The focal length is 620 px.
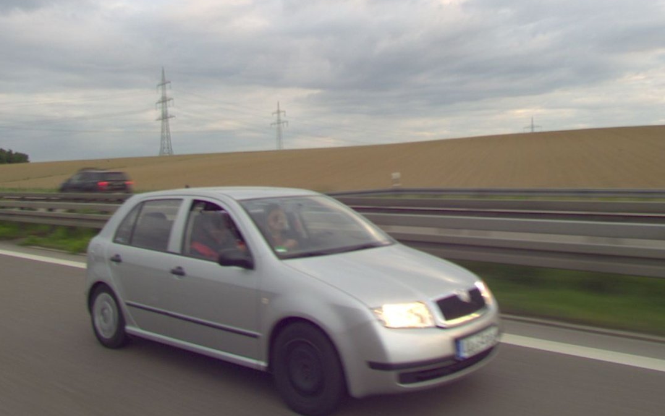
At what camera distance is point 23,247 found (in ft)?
47.6

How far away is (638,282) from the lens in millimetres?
7008

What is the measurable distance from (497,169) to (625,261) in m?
66.9

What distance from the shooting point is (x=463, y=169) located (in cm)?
7422

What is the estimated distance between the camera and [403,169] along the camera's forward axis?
79744 mm

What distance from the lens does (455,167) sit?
77.3 metres

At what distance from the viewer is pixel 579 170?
208 ft

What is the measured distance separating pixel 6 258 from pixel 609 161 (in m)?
69.6

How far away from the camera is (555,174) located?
61.1 m

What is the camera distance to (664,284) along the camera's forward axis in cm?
673

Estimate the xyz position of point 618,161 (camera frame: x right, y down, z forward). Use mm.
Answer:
(32228, -5162, 69139)

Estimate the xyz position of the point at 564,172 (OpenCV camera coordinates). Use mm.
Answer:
(23549, -3624, 62386)

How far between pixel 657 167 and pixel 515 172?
13.5 metres

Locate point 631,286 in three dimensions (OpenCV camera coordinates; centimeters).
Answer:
(337, 84, 700)

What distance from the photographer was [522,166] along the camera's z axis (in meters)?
71.6
